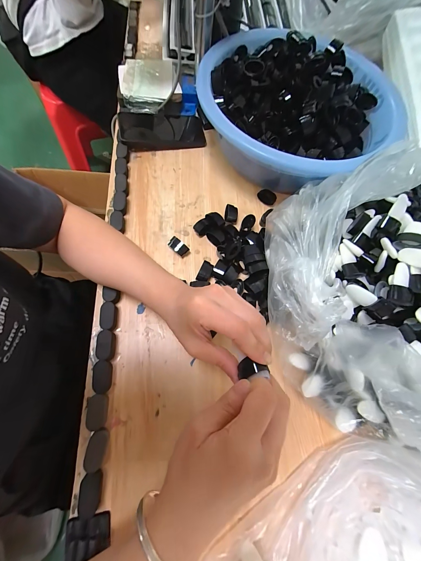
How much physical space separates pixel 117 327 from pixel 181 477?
0.201 metres

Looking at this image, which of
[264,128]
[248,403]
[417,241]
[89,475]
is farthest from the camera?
[264,128]

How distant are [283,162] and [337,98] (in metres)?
0.208

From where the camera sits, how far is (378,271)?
32.2 cm

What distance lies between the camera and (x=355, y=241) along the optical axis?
12.97 inches

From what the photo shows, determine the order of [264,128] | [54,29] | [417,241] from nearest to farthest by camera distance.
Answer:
[417,241] < [264,128] < [54,29]

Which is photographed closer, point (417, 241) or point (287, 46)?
point (417, 241)

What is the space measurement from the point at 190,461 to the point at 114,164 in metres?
0.439

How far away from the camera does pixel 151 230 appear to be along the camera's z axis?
0.381 meters

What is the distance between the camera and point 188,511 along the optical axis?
0.527ft

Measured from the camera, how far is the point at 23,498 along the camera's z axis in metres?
0.320

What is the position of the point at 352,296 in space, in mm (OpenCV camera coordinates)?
(182, 20, 298)

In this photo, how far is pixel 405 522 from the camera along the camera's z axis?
251 millimetres

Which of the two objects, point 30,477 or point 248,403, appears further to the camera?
point 30,477

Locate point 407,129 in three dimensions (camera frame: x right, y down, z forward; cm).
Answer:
(30.6, -23.6, 35.6)

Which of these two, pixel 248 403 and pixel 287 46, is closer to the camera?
pixel 248 403

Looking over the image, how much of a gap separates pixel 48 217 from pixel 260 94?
42.9 centimetres

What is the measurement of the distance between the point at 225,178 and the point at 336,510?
1.629 feet

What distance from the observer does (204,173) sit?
44.0 centimetres

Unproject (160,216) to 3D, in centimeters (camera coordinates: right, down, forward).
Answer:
(-8.6, -11.0, 39.2)

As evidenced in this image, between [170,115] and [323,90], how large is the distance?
11.51 inches

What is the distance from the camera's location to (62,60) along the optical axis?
2.020ft

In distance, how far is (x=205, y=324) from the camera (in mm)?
193
